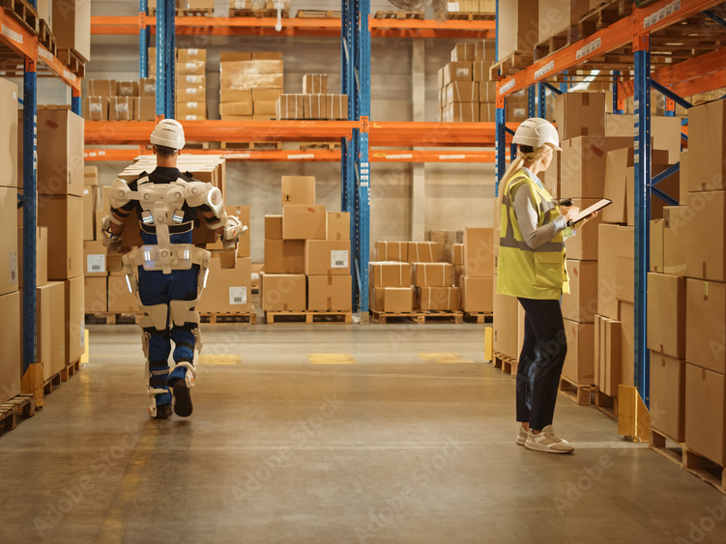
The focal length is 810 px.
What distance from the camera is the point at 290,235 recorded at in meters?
11.7

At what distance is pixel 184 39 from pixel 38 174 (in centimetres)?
1012

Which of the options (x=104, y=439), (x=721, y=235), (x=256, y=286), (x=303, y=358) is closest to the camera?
(x=721, y=235)

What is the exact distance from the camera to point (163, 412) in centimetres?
576

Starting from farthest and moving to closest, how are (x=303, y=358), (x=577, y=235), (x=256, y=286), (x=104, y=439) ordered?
(x=256, y=286) > (x=303, y=358) > (x=577, y=235) > (x=104, y=439)

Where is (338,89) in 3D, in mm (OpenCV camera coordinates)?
(-497, -3735, 16649)

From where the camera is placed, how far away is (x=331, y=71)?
650 inches

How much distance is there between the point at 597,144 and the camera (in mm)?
6345

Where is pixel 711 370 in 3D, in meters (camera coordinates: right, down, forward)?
(1.79, 0.51, 4.24)

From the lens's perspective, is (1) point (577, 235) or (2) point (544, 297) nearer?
(2) point (544, 297)

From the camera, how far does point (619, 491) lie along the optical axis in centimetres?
421

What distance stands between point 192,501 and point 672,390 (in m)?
2.74

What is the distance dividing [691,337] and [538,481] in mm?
1135

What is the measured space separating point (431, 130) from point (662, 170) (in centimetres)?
686

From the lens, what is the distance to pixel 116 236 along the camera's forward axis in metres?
5.60

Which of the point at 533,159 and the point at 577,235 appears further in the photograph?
the point at 577,235

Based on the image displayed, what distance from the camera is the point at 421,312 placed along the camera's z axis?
1231cm

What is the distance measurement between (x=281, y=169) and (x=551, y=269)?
1232 cm

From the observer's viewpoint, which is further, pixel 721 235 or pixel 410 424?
pixel 410 424

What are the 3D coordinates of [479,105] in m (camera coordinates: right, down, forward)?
(1.76, -2.50, 12.33)

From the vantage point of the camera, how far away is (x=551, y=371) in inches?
186

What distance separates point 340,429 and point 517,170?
2.12m

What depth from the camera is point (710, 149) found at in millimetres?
4348
